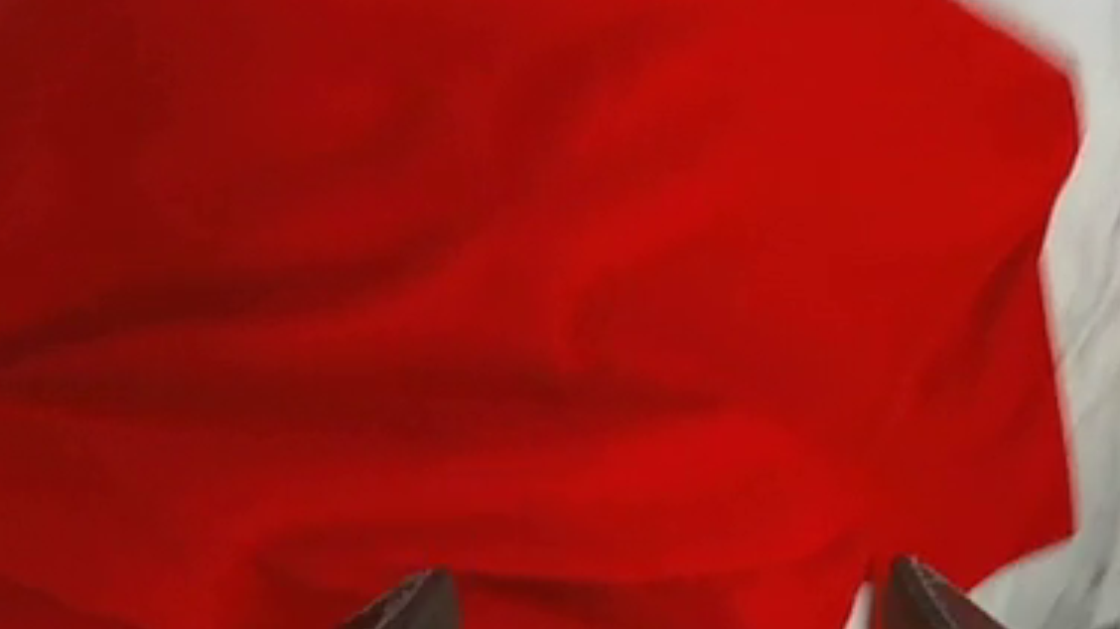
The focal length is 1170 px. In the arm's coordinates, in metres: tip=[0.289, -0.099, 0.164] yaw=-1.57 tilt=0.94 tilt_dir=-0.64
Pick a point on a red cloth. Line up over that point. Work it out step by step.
Red cloth: pixel (418, 174)
Spot straight below the gripper: (247, 445)
Offset right in the image ≈ 0.024 m
Offset up in the image ≈ 0.059 m
Image right, in the arm's axes = (cos(yaw), sin(yaw)) = (cos(-1.57), sin(-1.57)) = (0.001, -1.000)
Image up, in the arm's axes = (-sin(yaw), cos(yaw)) = (1.000, 0.001)
Move = offset right × image right + offset up × image up = 0.024 × (0.001, -1.000) + 0.059 × (1.000, 0.001) = (0.059, -0.024) m
Goal = tip + move = (0.289, -0.099) + (0.059, -0.024) = (0.348, -0.123) m
Length of the move = √(0.059² + (-0.024)²) = 0.064 m
Lined up already (within 0.02 m)? 0.064 ≥ 0.02, so no
